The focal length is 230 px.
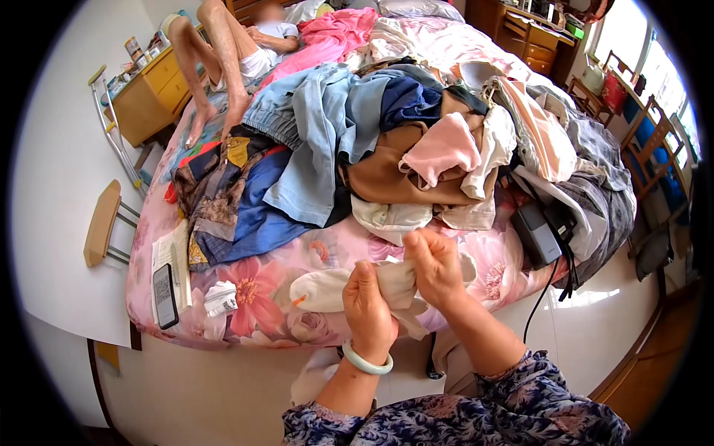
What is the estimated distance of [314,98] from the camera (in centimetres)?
38.6

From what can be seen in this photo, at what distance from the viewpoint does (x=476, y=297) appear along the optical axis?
1.120 feet

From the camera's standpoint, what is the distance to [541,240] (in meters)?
0.33

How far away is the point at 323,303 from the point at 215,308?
0.22m

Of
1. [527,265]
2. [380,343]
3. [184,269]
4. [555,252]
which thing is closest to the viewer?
[380,343]

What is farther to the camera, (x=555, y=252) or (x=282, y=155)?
(x=282, y=155)

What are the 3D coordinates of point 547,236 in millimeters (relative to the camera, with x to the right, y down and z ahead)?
(362, 38, 328)

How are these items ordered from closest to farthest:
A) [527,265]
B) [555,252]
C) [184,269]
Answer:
[555,252] → [527,265] → [184,269]

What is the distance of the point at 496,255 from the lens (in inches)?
14.32

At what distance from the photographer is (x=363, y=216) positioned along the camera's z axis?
0.41m

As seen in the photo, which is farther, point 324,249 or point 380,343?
point 324,249

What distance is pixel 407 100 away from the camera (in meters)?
0.37

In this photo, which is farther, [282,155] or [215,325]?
[282,155]

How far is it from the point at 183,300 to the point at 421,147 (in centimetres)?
57.8

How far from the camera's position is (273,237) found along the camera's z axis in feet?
1.41

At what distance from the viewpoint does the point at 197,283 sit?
15.95 inches

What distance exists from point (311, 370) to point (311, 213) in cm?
32.1

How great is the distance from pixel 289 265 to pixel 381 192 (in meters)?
0.22

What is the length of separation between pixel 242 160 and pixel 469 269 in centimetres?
50.6

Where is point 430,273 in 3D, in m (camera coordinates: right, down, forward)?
(0.078, 0.062, 0.239)

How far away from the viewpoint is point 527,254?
0.36m

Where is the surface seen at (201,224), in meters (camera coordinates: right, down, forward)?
(-0.322, 0.017, 0.383)

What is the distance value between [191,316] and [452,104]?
2.287 ft
